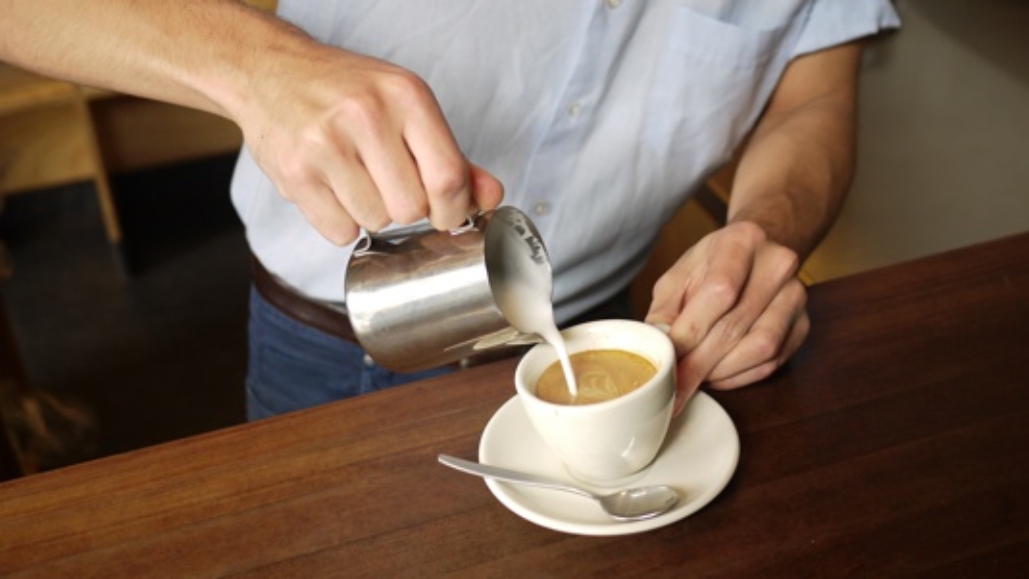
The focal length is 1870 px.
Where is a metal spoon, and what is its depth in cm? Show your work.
Position in the image: (608, 503)
Edge pixels: (439, 460), (670, 508)
Span in pixels = sqrt((670 - 439)^2 + (508 - 460)^2) = 236 px
Actual span: about 12.8 cm
Depth = focal length * actual span / span in pixels = 1870 * 12.8 / 236 = 101.4 cm
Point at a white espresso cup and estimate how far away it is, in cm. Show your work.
Position in the image: (608, 422)
Edge pixels: (583, 481), (627, 320)
Span in pixels = sqrt((627 - 583)^2 + (481 - 320)^2) = 167 px
Actual span: about 9.3 cm
Depth = focal length * actual span / span in pixels = 1870 * 9.3 / 167 = 104.1 cm
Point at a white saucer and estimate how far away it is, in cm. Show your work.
Position in the image: (576, 514)
Edge pixels: (487, 479), (737, 460)
Span in pixels = sqrt((737 - 487)^2 + (479 - 460)^2) = 251 px
Actual span: about 14.2 cm
Depth = focal length * actual span / span in pixels = 1870 * 14.2 / 251 = 105.8 cm
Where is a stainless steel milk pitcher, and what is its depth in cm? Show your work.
Position in the image: (445, 289)
Edge pixels: (351, 320), (547, 256)
Span in pixels = sqrt((547 - 351)^2 + (320 - 256)^2) = 206 px
Actual span: about 11.5 cm
Depth = focal length * actual span / span in pixels = 1870 * 11.5 / 206 = 104.4 cm
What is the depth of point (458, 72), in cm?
128.2
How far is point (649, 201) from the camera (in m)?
1.37
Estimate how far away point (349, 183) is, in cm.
101.3
